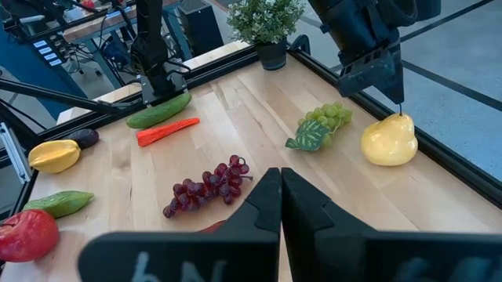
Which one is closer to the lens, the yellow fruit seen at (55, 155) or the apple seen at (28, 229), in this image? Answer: The apple.
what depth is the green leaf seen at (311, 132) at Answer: 42.5 cm.
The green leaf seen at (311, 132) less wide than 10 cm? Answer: Yes.
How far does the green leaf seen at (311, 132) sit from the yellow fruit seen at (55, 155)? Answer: 56.3 cm.
